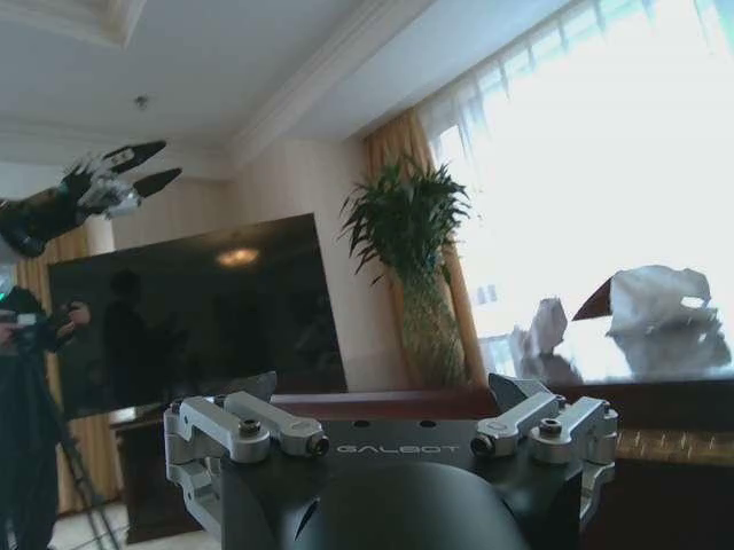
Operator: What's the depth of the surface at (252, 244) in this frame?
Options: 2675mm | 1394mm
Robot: 2675mm
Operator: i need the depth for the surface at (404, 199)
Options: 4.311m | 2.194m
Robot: 2.194m
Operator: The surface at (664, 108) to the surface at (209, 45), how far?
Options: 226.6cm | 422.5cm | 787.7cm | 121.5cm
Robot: 226.6cm
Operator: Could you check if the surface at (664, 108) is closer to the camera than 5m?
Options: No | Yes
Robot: Yes
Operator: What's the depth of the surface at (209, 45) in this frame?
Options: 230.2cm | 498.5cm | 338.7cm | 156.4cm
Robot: 230.2cm
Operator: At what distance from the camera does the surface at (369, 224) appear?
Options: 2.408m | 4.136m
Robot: 2.408m
